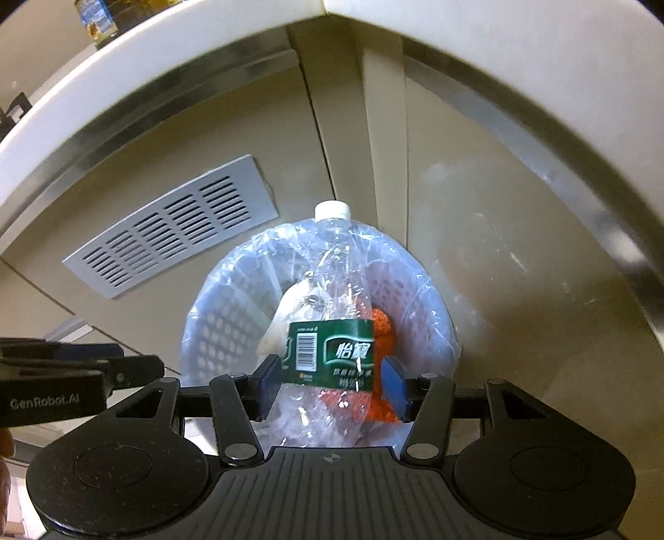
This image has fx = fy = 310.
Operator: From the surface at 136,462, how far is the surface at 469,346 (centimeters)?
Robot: That's roughly 23.8 centimeters.
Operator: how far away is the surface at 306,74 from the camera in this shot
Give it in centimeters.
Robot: It's 19.5 centimeters away.
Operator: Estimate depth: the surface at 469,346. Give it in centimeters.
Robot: It's 22.5 centimeters away.
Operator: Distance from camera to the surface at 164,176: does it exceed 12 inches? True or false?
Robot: false
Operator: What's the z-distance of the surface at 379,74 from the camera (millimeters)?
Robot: Depth: 180 millimeters.
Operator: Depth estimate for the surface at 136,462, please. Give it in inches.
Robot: Somewhere near 1.7 inches.
